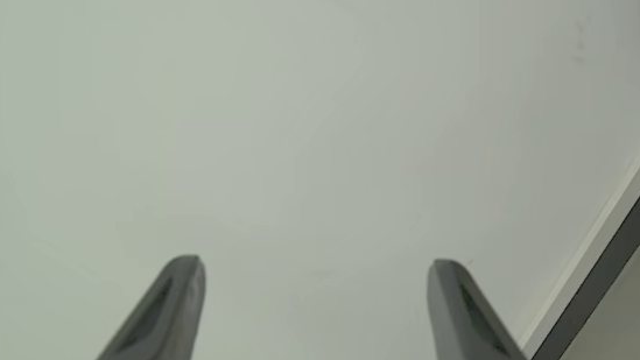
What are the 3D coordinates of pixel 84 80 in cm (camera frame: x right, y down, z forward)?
(-25.1, -10.4, 61.9)

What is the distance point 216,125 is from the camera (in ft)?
2.108

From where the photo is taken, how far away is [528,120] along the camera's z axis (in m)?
0.647

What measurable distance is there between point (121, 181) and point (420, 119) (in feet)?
1.150

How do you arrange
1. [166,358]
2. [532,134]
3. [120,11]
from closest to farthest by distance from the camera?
[166,358] → [120,11] → [532,134]

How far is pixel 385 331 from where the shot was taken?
763mm

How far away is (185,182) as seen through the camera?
670 mm

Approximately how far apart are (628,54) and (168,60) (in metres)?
0.491

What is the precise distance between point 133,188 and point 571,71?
51.0 cm

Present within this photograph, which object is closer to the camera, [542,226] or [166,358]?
[166,358]

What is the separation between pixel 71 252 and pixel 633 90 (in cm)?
68.9

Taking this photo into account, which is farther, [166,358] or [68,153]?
[68,153]

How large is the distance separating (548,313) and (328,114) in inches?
15.99

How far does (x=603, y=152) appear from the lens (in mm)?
663

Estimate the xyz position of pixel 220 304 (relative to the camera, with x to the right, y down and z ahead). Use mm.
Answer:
(-131, 165, 740)

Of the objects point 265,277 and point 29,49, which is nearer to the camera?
point 29,49

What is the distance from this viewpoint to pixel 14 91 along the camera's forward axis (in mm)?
622

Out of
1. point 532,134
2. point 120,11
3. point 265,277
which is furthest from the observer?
point 265,277

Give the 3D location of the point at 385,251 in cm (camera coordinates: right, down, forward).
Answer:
(8.2, 9.0, 71.2)

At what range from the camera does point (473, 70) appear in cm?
62.3

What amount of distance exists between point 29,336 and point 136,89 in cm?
39.4

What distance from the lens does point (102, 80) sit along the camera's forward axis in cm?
62.0

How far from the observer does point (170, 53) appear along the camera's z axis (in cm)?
61.0
